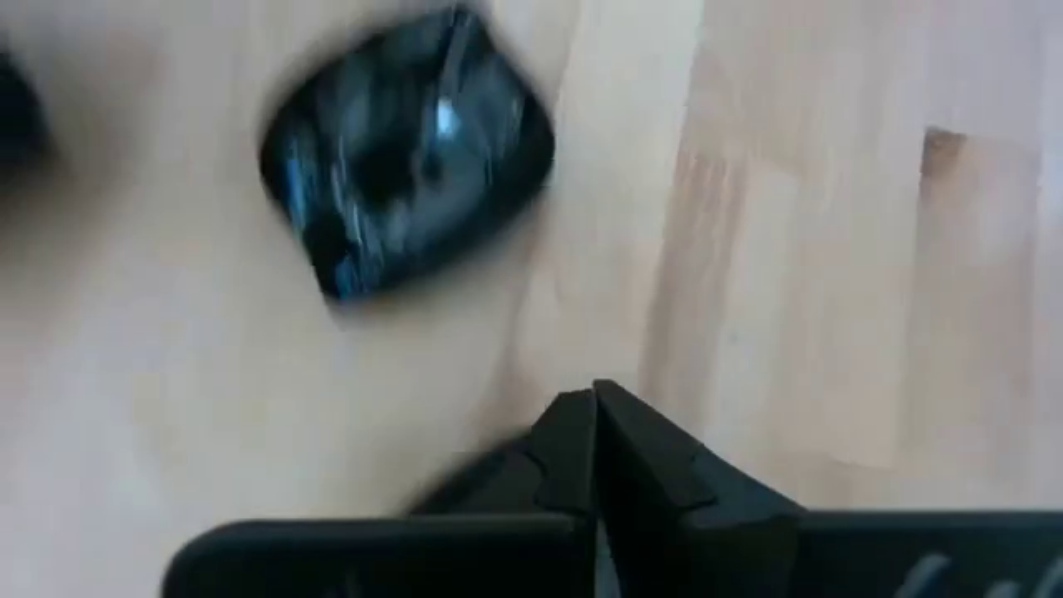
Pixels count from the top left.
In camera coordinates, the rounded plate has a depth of 0.149 m.
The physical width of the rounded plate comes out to 0.080 m.
